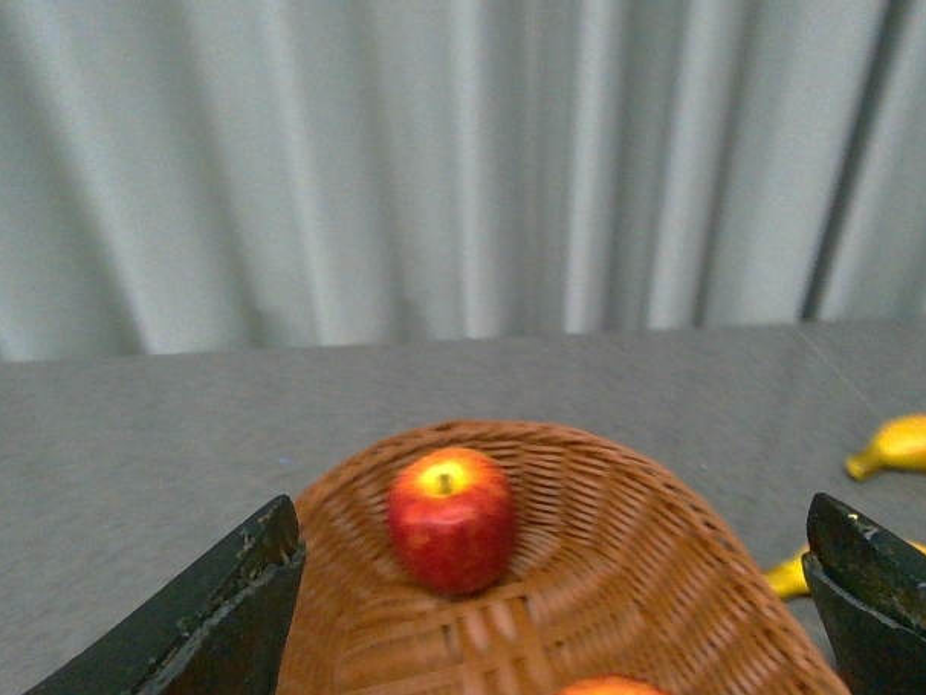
(1) Does the apple basket seen at (628, 581) lie left or right of the jaws?
Solution: right
(2) What distance separates the apple basket seen at (628, 581) from the camera?
Solution: 0.332 m
(3) Please tell me if, in the camera image, the end effector must shift up or down to be aimed at the apple basket seen at (628, 581).
Solution: down
